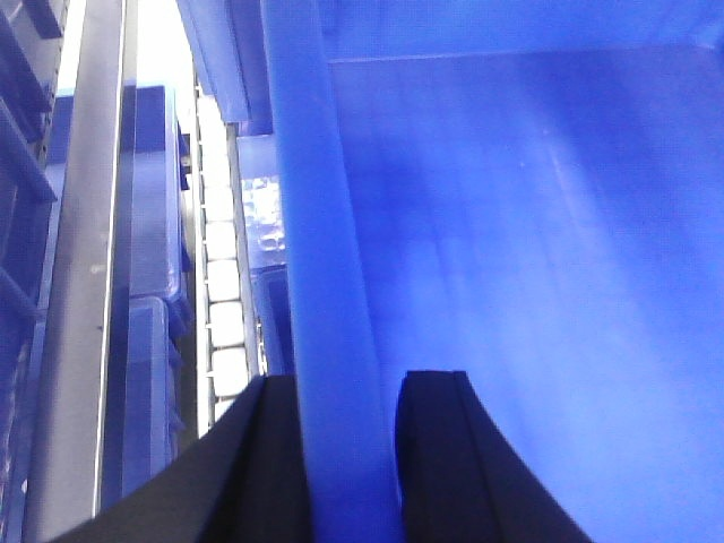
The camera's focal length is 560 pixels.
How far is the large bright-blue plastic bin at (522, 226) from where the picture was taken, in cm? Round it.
30

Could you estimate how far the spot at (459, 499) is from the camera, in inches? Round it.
3

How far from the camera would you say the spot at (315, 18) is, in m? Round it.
0.18

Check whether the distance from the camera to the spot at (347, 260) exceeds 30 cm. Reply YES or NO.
NO.

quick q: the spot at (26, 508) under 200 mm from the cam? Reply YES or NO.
NO.

